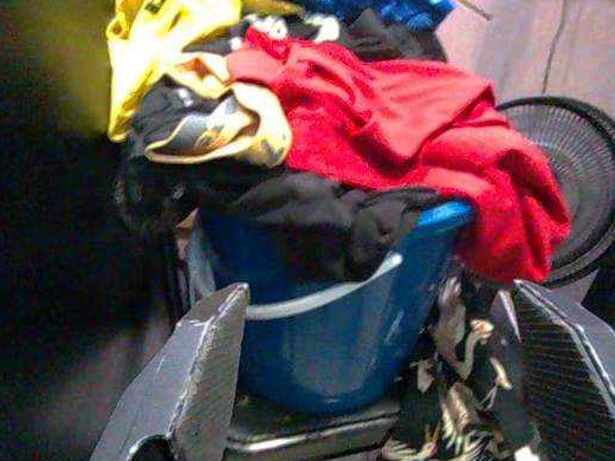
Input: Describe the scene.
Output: A blue bucket with a pale handle is piled high with clothes or fabric in red, black, yellow and other colours. A dark round fan is on the right, and a dark patterned cloth hangs below it. Two dark gripper fingers reach in from the bottom of the view.
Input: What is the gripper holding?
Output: The gripper isn't holding anything.
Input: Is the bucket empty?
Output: No, it is heaped with clothes or fabric.
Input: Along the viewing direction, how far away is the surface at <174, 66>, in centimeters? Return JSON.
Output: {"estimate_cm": 39.3}
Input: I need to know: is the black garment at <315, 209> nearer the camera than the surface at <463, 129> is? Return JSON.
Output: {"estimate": true}
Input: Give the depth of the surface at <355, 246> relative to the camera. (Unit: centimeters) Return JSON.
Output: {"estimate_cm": 31.5}
